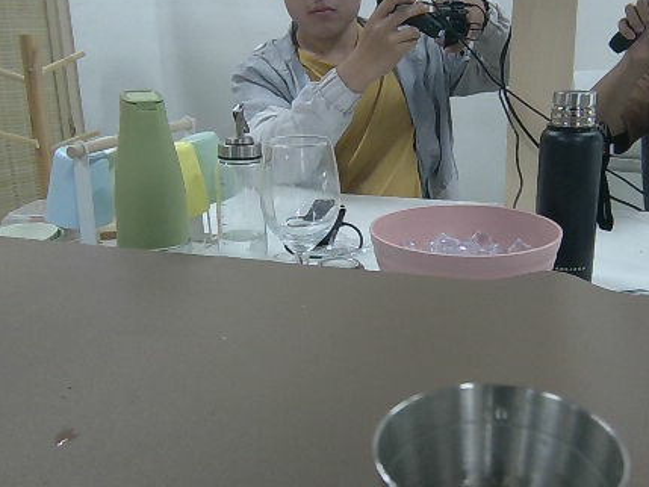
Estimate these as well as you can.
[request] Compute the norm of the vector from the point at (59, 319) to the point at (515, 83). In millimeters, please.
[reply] 796
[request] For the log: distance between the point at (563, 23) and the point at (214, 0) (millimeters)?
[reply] 1790
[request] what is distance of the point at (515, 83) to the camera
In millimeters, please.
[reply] 1066
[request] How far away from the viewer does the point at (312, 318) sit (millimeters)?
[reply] 486
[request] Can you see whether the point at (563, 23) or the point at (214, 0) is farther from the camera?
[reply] point at (214, 0)
